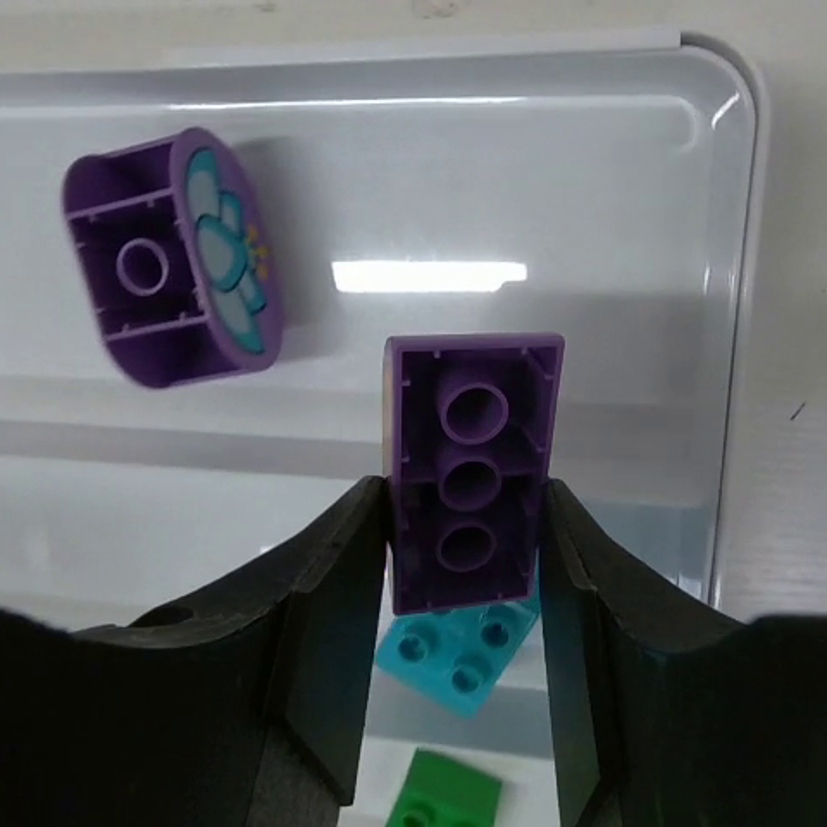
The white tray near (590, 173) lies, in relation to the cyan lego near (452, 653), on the right side of it in the image.
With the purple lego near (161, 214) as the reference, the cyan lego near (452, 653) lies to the right in the picture.
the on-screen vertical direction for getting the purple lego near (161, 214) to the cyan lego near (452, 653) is down
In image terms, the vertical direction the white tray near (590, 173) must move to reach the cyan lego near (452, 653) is down.
